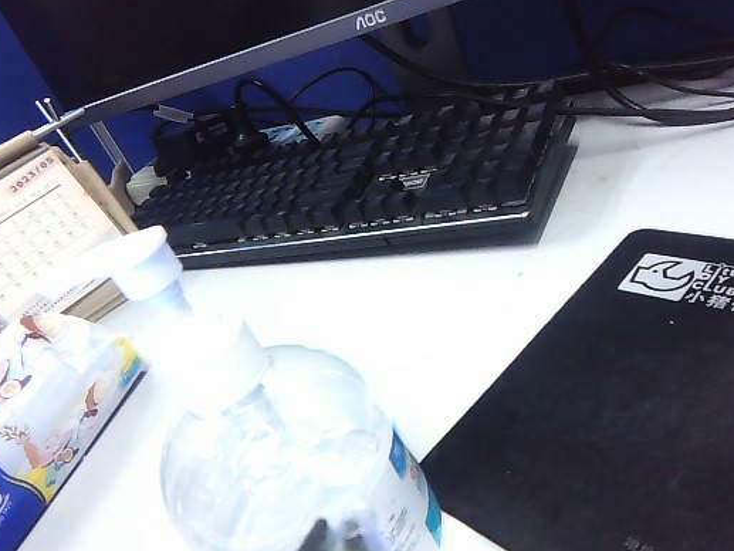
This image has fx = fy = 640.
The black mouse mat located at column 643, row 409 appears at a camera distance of 27 centimetres.
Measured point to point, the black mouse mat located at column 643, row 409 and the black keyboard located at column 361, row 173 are 29 centimetres apart.
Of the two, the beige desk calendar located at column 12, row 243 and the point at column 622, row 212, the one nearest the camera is the point at column 622, row 212.
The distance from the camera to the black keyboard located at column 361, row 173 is 50 centimetres.
